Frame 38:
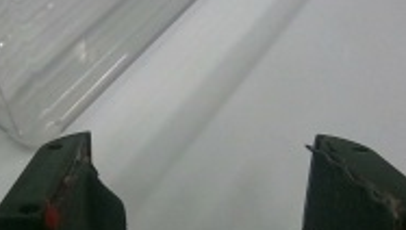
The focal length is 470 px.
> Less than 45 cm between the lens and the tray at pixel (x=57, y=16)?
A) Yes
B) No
A
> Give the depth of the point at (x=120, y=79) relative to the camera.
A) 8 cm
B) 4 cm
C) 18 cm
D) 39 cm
C
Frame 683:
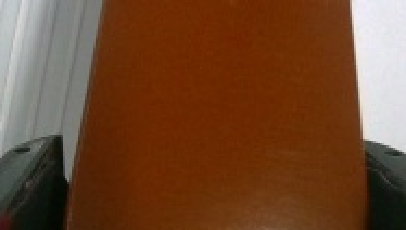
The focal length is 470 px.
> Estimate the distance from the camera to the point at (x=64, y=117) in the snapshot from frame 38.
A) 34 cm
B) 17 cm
B
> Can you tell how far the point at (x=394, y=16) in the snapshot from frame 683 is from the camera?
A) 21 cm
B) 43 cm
A
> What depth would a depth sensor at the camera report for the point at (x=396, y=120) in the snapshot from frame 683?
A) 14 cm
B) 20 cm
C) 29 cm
B
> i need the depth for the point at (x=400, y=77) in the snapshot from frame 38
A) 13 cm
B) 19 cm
B
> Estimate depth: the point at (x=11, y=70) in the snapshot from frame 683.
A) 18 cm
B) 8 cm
A
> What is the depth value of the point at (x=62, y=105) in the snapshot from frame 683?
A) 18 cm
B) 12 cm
A
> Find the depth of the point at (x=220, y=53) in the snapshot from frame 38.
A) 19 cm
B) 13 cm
A
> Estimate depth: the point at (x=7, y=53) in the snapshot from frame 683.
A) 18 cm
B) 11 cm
A
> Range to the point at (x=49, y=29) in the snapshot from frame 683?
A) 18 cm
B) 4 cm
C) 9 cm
A
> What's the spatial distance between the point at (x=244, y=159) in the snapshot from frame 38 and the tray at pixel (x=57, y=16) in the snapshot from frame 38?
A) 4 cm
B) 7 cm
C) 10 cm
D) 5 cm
C
